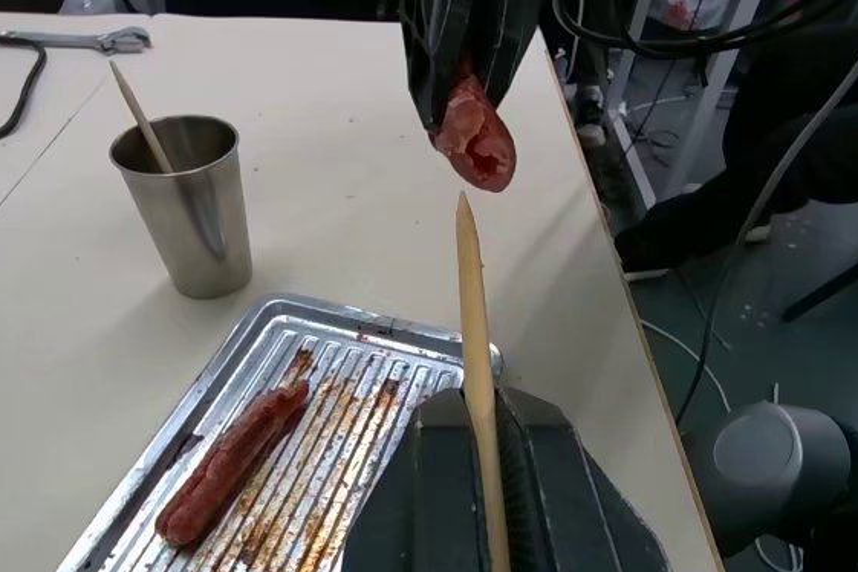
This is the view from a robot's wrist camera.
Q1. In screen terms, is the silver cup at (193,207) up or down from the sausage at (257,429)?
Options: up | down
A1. up

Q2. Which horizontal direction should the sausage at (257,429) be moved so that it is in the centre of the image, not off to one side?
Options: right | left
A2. right

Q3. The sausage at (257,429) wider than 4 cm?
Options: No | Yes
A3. No

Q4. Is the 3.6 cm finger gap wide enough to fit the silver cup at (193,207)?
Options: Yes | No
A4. No

